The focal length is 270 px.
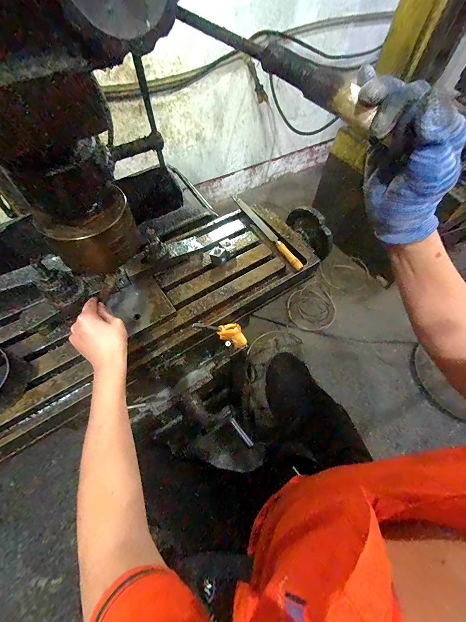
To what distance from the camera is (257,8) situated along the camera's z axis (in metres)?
1.448

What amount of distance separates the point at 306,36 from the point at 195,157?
0.944 metres

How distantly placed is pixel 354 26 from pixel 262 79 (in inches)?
33.99

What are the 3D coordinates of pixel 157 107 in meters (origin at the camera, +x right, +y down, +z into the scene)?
(-0.389, -1.044, 1.385)

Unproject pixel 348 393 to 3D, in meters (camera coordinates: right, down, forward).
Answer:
(0.587, 0.418, 1.366)

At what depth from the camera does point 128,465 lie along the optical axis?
0.308 m

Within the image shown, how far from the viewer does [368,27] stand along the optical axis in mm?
1755

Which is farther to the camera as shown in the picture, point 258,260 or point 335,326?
point 335,326

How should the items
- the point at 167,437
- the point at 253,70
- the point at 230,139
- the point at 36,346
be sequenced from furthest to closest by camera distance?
the point at 230,139 → the point at 253,70 → the point at 167,437 → the point at 36,346

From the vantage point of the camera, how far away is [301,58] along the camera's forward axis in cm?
157.6

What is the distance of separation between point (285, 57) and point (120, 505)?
2126 millimetres

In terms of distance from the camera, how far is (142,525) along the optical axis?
28.0 centimetres

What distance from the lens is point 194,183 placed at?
6.183ft

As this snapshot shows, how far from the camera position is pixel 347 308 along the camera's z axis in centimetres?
164.8

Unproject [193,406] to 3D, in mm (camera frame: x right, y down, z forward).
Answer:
(-90, 217, 617)

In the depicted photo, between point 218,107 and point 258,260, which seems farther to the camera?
point 218,107

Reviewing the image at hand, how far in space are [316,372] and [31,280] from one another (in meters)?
1.280

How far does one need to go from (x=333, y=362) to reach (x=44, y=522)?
1303 mm

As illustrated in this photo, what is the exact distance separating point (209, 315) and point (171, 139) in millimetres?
1465

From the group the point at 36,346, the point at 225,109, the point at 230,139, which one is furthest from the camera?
the point at 230,139

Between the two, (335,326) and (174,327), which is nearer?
(174,327)

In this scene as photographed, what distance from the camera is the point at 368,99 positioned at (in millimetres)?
213

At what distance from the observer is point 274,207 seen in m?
2.264
